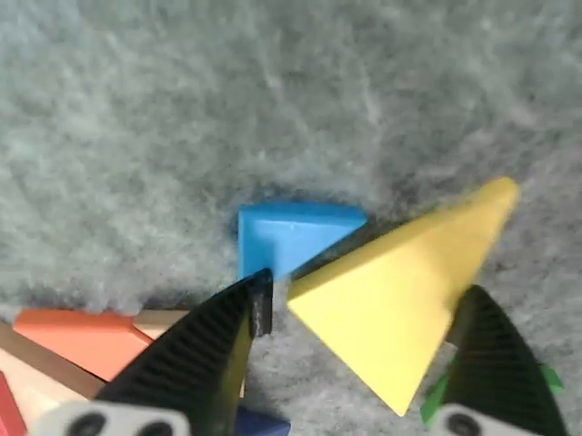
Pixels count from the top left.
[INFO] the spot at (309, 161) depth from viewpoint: 10.8 centimetres.
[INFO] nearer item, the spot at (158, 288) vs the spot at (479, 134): The spot at (479, 134).
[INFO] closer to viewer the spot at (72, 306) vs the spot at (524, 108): The spot at (524, 108).
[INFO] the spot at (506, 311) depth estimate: 13.6 centimetres.
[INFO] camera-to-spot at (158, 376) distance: 8.2 centimetres.
